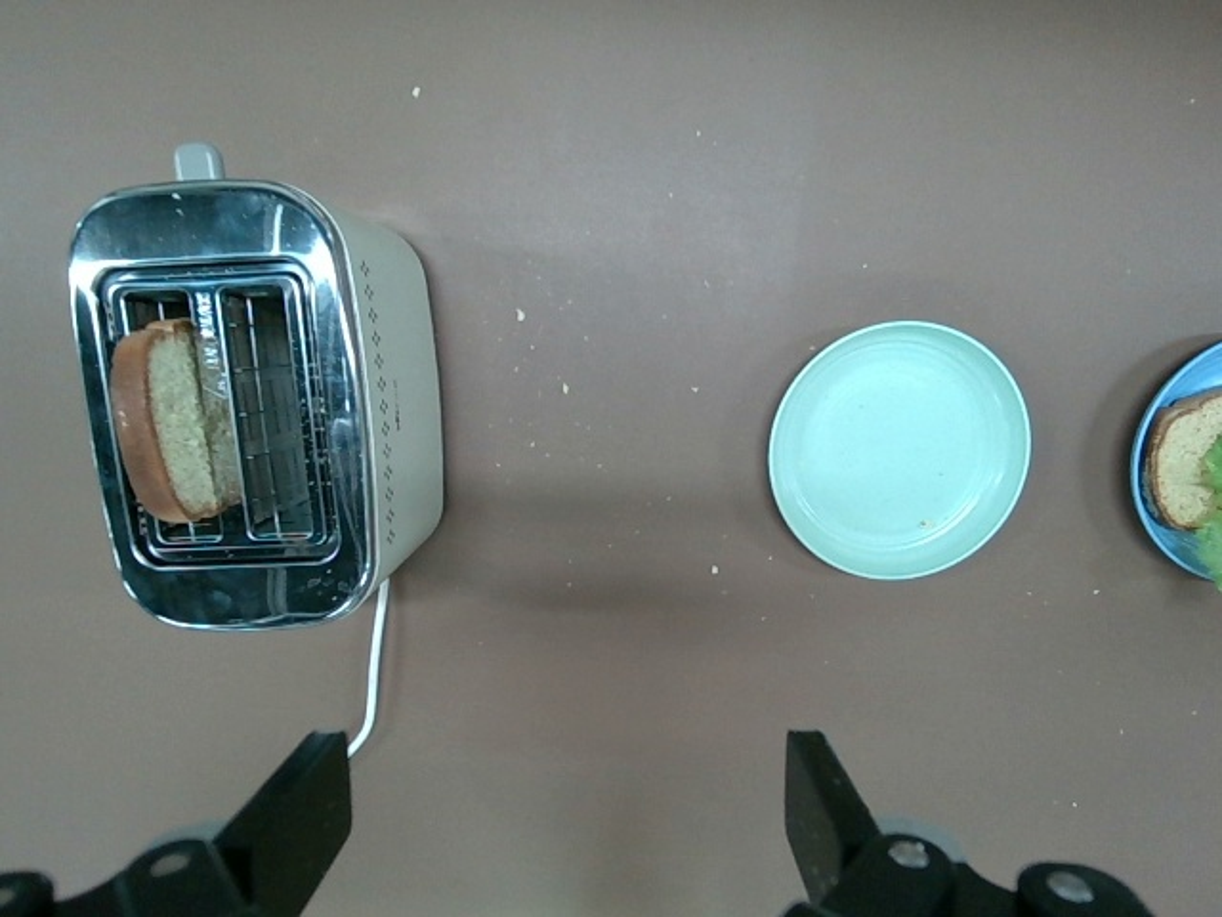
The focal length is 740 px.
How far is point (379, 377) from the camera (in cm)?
42.8
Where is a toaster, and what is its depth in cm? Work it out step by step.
Position in the image: (302, 297)
Opposite edges: (232, 181), (295, 623)
Span in the image = sqrt((295 - 232)^2 + (623 - 181)^2) = 446 px
Physical span: about 24.1 cm
Depth = focal length * physical span / span in the image = 740 * 24.1 / 446 = 40.0 cm
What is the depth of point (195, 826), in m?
0.651
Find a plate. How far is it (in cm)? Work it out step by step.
Position in the image: (902, 428)
Opposite edges: (770, 449), (1030, 449)
Span in the image = 1030 - 770 = 260 px
Physical span: about 19.9 cm
Depth = focal length * physical span / span in the image = 740 * 19.9 / 260 = 56.6 cm
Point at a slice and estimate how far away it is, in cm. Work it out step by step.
Position in the image: (176, 438)
Opposite edges: (148, 325), (195, 520)
Span in the image = sqrt((195 - 148)^2 + (520 - 325)^2) = 201 px
Physical span: about 10.1 cm
Depth = focal length * physical span / span in the image = 740 * 10.1 / 201 = 37.2 cm
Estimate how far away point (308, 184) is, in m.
0.554
